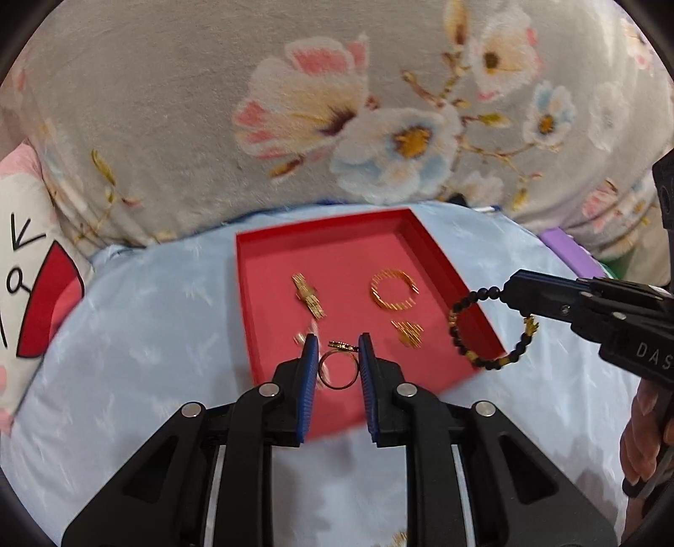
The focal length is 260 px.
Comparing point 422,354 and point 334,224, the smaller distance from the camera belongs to point 422,354.
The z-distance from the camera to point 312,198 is 419 mm.
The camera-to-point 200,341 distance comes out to 258 mm.
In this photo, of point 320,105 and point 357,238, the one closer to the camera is point 320,105.
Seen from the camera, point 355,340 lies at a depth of 273 mm.
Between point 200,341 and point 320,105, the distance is 326 mm.
